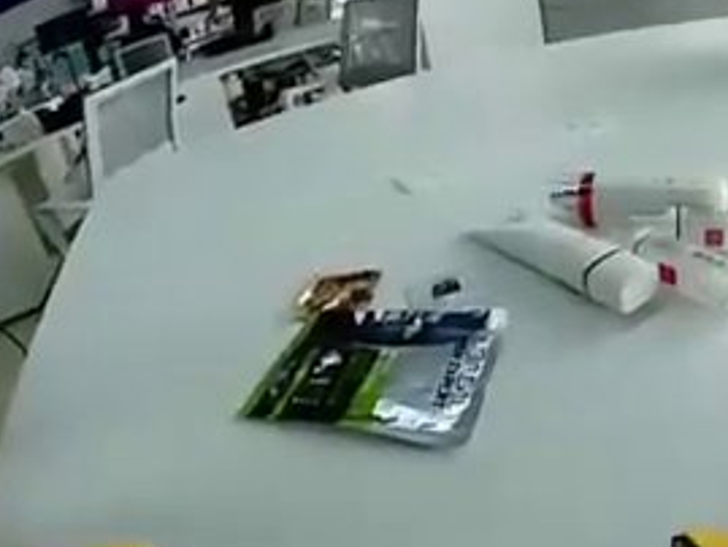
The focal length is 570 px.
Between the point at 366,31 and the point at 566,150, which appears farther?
the point at 366,31

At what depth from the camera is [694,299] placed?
0.341m

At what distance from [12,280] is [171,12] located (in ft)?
9.676

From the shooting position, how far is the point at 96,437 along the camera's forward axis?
38.2 centimetres

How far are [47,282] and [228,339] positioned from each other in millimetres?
2538

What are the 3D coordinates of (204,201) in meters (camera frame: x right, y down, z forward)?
(-0.222, -0.099, 0.765)

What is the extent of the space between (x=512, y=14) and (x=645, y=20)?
840mm

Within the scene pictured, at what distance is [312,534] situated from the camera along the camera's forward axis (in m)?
0.272

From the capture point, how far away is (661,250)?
1.180ft

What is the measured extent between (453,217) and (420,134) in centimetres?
29.2

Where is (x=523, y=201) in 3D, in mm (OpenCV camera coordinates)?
(153, -70, 531)

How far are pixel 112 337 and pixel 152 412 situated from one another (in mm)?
148

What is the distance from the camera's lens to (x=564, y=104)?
0.776 metres

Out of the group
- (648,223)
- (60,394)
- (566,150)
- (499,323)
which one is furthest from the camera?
(566,150)

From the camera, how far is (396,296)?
1.447ft

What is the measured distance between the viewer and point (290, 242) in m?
0.578

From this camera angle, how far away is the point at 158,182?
93.0cm

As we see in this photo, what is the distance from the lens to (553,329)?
363 mm

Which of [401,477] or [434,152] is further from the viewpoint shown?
[434,152]

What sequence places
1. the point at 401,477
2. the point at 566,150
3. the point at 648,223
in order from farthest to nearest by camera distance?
1. the point at 566,150
2. the point at 648,223
3. the point at 401,477

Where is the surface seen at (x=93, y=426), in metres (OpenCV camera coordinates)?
(-0.210, 0.115, 0.393)

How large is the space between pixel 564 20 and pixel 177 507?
403.6 centimetres

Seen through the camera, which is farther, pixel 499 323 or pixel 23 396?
pixel 23 396
